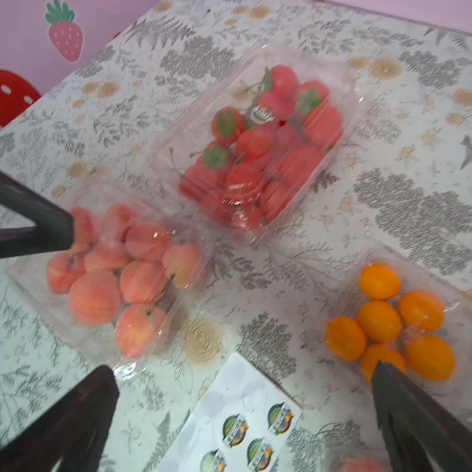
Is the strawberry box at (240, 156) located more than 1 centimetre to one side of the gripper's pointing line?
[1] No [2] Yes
[2] Yes
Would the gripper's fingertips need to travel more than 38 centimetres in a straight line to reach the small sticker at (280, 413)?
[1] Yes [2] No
[2] No
